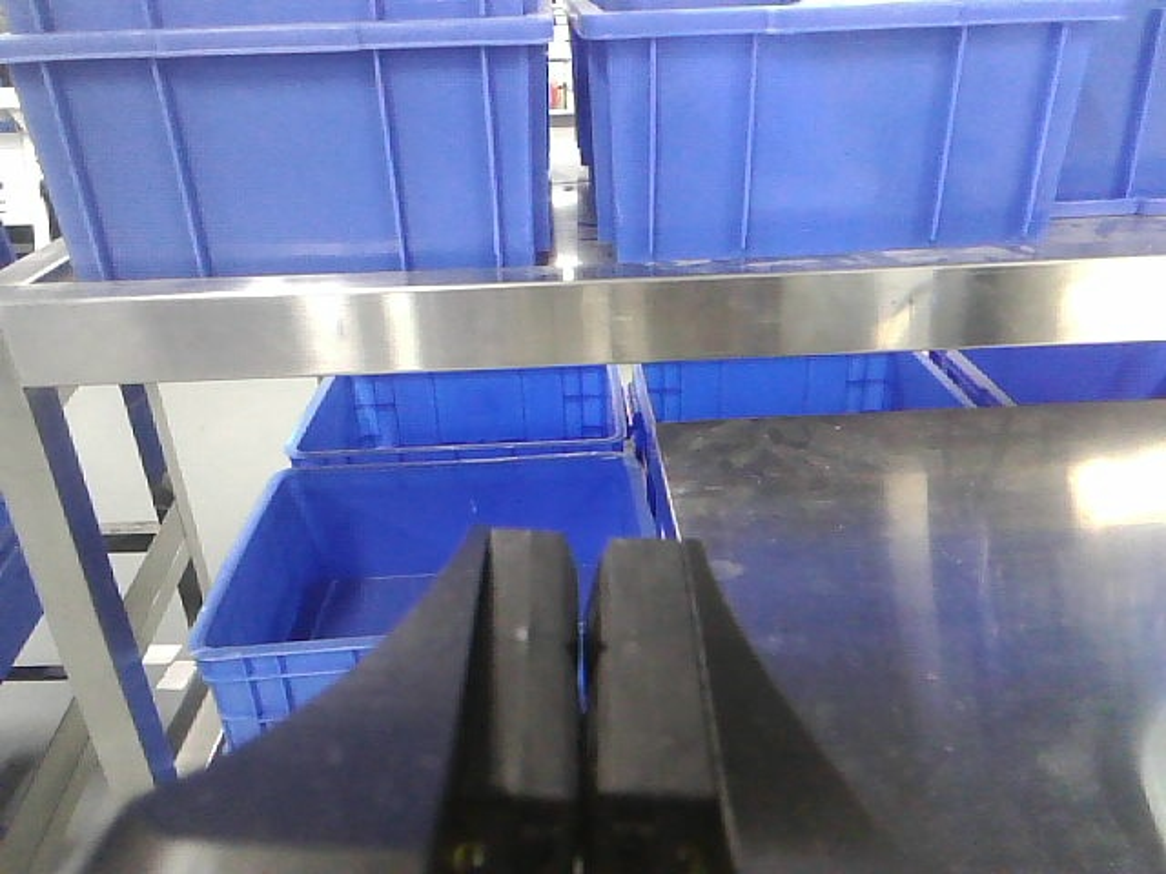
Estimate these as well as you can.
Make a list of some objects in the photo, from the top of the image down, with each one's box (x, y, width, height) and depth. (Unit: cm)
- blue plastic crate: [568, 0, 554, 262]; 60.0 cm
- blue plastic crate: [0, 0, 552, 279]; 56.8 cm
- blue plastic crate: [1055, 0, 111, 217]; 71.8 cm
- stainless steel rack: [0, 246, 1166, 624]; 57.6 cm
- blue plastic crate: [632, 353, 341, 184]; 128.4 cm
- blue plastic crate: [288, 366, 339, 100]; 137.0 cm
- blue plastic crate: [191, 455, 461, 292]; 109.0 cm

